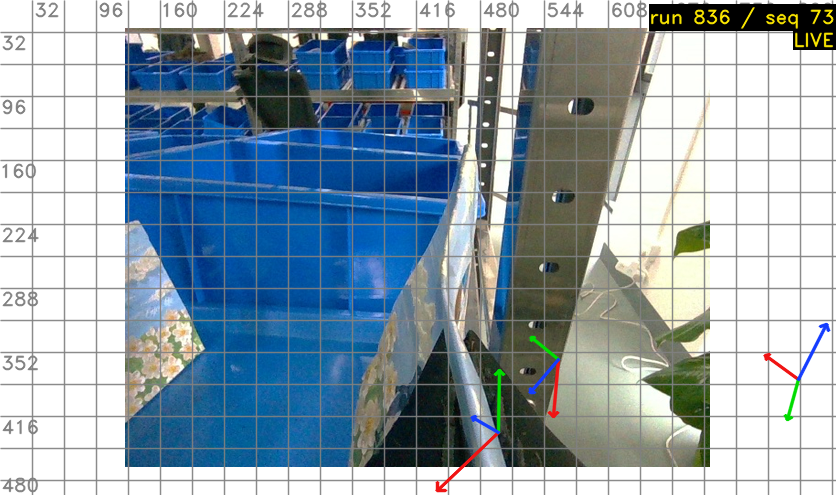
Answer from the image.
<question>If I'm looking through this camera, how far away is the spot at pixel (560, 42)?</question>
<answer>17.4cm</answer>
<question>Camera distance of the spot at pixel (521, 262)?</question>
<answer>23.7cm</answer>
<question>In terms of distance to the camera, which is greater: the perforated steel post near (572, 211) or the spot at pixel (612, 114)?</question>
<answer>the perforated steel post near (572, 211)</answer>
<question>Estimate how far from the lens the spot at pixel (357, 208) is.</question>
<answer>39.0cm</answer>
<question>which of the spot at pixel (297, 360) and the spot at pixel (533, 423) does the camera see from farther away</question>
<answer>the spot at pixel (297, 360)</answer>
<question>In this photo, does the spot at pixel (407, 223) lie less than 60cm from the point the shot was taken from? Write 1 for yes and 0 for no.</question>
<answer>1</answer>
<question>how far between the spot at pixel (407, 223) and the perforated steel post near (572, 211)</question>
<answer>20.9cm</answer>
